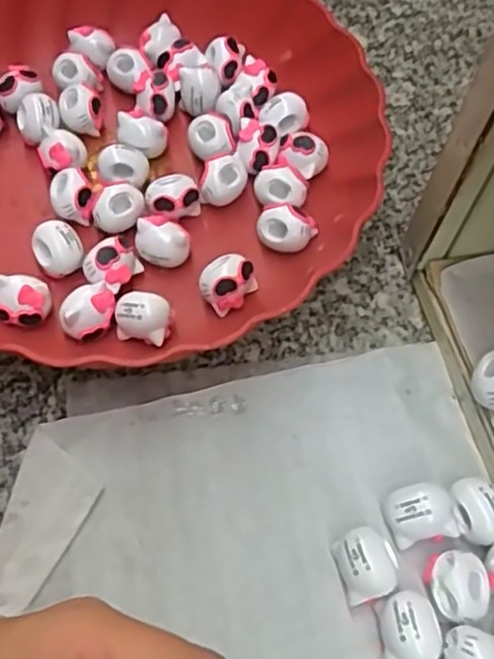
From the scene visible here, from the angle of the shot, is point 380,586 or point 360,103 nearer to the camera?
point 380,586

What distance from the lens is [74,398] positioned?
30.1cm

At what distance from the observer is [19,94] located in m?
0.36

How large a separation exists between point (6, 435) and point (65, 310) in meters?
0.06

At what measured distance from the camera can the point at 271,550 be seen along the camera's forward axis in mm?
275

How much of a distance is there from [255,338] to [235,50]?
165 mm

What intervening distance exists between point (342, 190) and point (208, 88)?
9.1 centimetres

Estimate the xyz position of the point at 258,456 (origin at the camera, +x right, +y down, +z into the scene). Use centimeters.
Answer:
(0.5, 5.3, 29.2)

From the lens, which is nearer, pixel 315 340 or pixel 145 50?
pixel 315 340

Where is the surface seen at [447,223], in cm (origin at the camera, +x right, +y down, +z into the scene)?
(8.2, -4.4, 29.2)

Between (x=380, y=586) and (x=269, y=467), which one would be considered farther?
(x=269, y=467)

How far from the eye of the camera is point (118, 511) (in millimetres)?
276

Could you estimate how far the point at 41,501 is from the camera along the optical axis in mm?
273

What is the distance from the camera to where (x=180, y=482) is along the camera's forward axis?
28.4cm

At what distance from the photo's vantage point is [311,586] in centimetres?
26.8

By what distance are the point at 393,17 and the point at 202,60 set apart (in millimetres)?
131

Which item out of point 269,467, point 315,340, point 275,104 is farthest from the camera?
point 275,104

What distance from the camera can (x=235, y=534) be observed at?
0.912 feet

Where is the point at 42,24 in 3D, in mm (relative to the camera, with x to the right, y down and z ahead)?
(-113, -168, 375)

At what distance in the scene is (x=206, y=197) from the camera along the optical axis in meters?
0.34

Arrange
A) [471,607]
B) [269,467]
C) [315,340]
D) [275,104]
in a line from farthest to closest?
[275,104] > [315,340] > [269,467] > [471,607]

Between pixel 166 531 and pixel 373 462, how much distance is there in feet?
0.29

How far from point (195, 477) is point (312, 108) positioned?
0.21 metres
